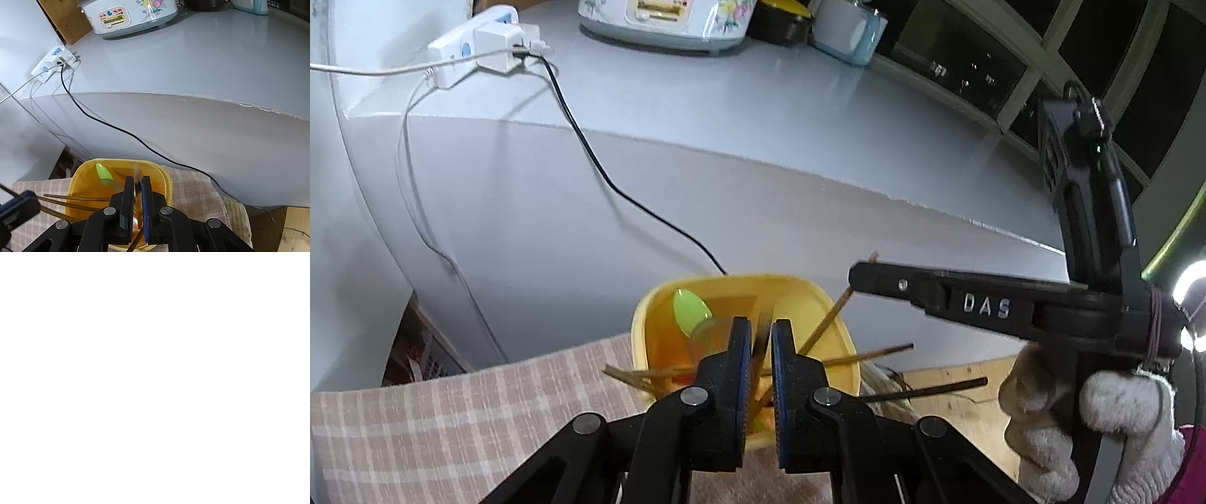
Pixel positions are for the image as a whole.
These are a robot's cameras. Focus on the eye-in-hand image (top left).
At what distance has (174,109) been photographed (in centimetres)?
20.0

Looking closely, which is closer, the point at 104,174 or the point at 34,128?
the point at 104,174

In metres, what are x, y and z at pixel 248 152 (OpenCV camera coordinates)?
(0.149, 0.038, 0.211)

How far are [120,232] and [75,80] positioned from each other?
0.30m

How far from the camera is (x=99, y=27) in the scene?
0.32m

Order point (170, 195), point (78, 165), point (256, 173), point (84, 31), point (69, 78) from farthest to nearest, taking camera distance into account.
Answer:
point (78, 165) → point (84, 31) → point (69, 78) → point (256, 173) → point (170, 195)

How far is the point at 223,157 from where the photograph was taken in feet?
0.80

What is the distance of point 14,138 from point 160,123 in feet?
1.68

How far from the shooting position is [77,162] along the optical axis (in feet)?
2.32

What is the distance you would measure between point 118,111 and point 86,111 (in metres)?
0.08

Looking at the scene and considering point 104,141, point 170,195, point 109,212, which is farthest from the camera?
point 104,141

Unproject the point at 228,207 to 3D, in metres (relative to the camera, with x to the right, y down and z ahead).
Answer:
(0.151, 0.154, 0.250)

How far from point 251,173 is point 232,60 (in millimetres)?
211

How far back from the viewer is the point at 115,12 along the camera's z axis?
27.6 centimetres

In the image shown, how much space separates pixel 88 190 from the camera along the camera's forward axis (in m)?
0.21

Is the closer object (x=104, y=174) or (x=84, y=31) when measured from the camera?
(x=104, y=174)

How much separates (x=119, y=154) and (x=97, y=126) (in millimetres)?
136

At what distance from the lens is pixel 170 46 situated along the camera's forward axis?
0.860 ft

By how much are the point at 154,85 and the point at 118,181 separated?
0.480 ft

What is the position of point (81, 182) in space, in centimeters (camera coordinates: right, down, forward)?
(-10.9, 8.4, 20.1)

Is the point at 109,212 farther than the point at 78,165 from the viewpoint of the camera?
No

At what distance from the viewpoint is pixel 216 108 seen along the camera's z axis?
172mm

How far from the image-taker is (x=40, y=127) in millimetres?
477
